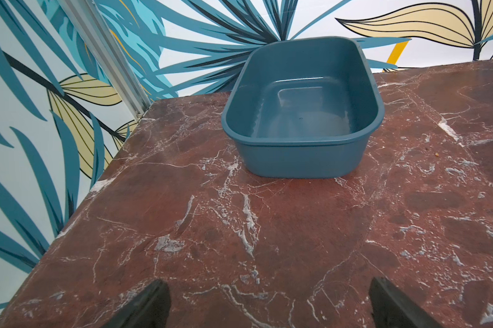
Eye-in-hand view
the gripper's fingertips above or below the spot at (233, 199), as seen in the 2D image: below
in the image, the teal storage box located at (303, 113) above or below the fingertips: above
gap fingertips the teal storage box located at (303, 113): 27.3 centimetres
